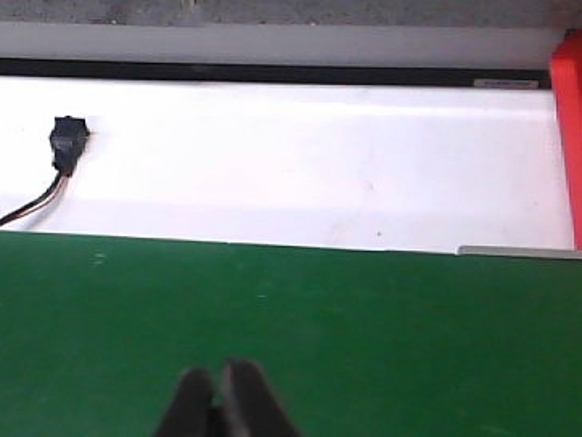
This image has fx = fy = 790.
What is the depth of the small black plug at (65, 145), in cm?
53.1
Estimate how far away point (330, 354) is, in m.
0.335
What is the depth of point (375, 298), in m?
0.347
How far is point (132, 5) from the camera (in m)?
0.481
